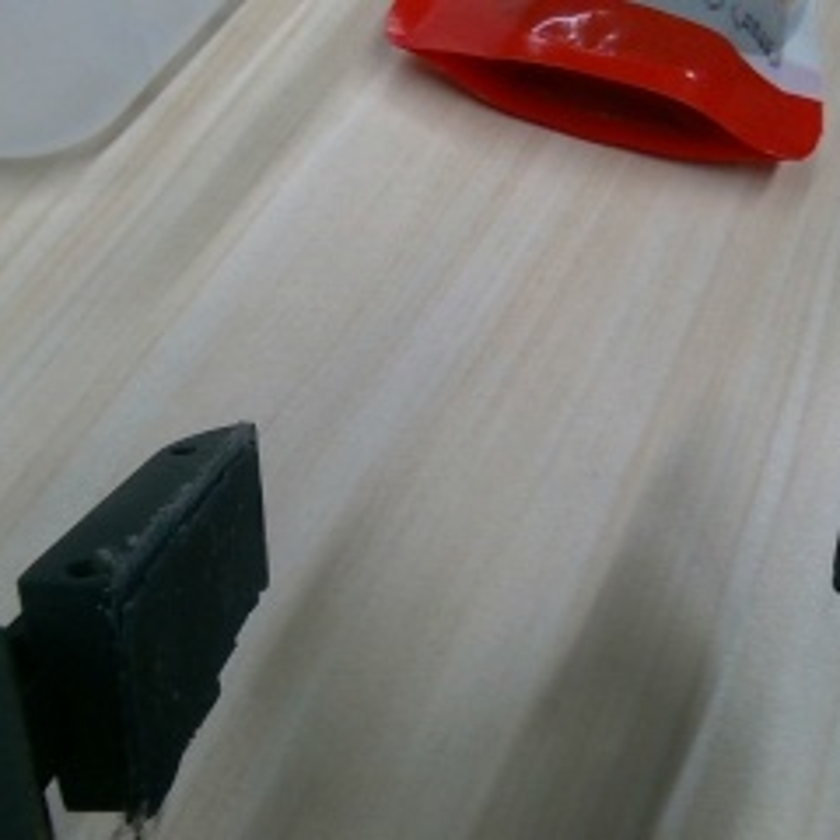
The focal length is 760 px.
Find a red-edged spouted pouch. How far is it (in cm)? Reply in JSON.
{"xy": [663, 78], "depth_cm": 14.7}
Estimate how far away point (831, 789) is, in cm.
11.5
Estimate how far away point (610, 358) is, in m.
0.141
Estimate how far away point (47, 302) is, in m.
0.134
